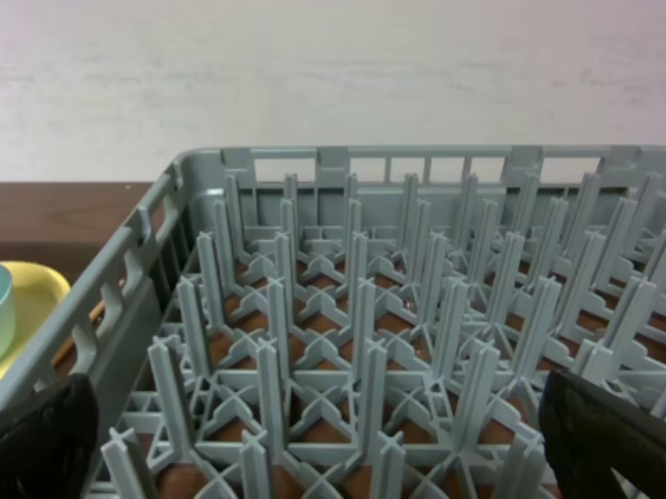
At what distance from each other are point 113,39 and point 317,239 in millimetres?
345

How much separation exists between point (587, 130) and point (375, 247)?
0.33m

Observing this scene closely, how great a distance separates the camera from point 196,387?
0.29 meters

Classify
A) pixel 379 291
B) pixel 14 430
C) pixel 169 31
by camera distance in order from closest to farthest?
pixel 14 430
pixel 379 291
pixel 169 31

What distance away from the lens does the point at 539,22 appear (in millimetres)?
502

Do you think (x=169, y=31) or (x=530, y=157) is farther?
(x=169, y=31)

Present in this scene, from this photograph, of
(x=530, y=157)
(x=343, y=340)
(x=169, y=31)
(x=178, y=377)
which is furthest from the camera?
(x=169, y=31)

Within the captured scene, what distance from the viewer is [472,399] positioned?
0.24 meters

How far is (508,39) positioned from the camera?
1.674ft

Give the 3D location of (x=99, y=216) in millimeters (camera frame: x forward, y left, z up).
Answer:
(523, 280, 39)

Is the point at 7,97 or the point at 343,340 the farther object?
the point at 7,97

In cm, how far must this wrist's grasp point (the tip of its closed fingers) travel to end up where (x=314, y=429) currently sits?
19.1

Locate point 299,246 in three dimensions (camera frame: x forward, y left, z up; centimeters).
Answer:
(44.4, 3.4, 0.3)

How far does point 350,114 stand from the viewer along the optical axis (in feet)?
1.82

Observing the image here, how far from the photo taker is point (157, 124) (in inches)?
22.28

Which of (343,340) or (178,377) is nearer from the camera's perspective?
(178,377)

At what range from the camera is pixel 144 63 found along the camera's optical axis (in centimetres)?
52.7

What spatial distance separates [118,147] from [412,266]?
0.42 metres

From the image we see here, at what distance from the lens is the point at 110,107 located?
0.56m

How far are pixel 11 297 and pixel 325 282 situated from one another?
246 mm

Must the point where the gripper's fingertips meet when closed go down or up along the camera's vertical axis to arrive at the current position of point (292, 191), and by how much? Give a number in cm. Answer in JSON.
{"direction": "up", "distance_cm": 8.9}

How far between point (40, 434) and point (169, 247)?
312mm

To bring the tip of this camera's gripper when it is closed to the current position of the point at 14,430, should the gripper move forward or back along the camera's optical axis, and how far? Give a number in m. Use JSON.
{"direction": "back", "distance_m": 0.026}

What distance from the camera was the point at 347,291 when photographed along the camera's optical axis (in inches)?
15.25

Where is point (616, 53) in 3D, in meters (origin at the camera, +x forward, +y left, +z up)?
(0.517, -0.318, 0.220)

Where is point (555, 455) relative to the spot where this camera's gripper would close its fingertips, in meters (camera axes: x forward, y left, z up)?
(-0.002, -0.050, -0.007)

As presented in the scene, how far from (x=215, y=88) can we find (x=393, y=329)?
0.37 metres
